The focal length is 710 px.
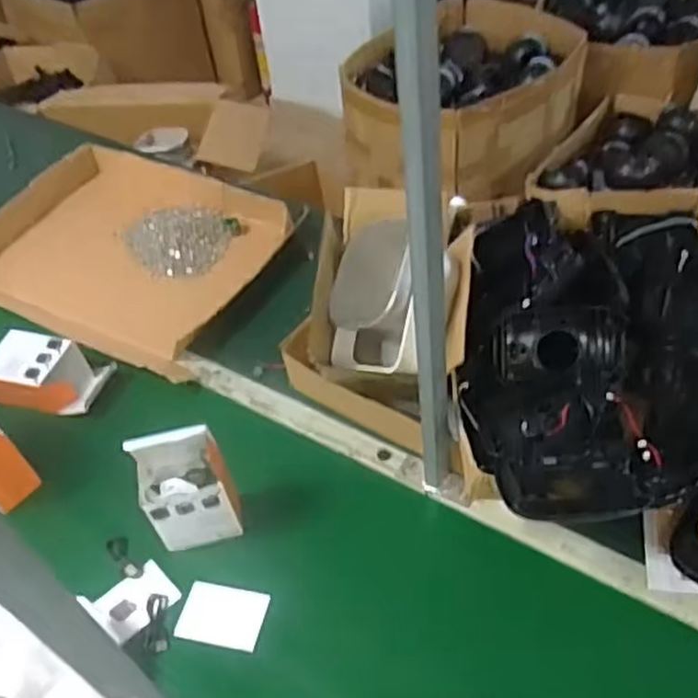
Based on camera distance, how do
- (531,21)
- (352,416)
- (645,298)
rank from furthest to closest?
(531,21) → (352,416) → (645,298)

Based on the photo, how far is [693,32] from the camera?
2162 mm

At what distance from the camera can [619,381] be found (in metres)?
0.843

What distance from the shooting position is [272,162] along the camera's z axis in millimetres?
2609

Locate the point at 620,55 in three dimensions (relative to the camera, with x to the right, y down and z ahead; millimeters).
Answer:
(761, -807, 2102)

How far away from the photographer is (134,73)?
8.743 feet

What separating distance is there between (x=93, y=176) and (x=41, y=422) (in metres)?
0.566

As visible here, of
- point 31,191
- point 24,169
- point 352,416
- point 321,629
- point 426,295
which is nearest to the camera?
point 426,295

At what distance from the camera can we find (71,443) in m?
1.061

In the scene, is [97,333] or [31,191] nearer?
[97,333]

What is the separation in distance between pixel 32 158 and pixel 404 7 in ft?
4.233

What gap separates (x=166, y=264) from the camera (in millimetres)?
1272

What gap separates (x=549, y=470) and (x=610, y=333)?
0.694 ft

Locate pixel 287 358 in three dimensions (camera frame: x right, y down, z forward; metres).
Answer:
(-0.086, 0.016, 1.019)

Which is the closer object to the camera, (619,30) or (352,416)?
(352,416)

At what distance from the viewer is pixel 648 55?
2103mm

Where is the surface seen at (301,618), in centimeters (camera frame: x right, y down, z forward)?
(-5.8, 32.1, 81.8)

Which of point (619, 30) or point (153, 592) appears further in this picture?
point (619, 30)

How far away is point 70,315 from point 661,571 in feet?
3.139

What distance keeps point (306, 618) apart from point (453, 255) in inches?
19.28

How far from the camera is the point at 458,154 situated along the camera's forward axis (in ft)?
6.000

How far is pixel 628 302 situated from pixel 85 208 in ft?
3.210

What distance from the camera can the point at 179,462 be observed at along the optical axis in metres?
0.856
